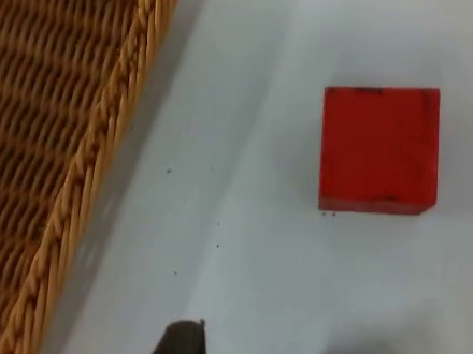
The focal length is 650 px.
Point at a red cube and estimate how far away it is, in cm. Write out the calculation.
Location: (381, 132)
Opposite edges: (377, 211), (381, 88)
Size in the image = sqrt((381 - 377)**2 + (211 - 88)**2) = 123 px
Actual size ~ 5.6 cm
Depth = focal length * actual size / size in the image = 650 * 5.6 / 123 = 29.6 cm
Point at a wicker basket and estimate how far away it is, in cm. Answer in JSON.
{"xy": [30, 17], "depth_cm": 35.6}
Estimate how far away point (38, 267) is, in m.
0.275
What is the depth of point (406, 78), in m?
0.334
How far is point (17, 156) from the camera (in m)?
0.345
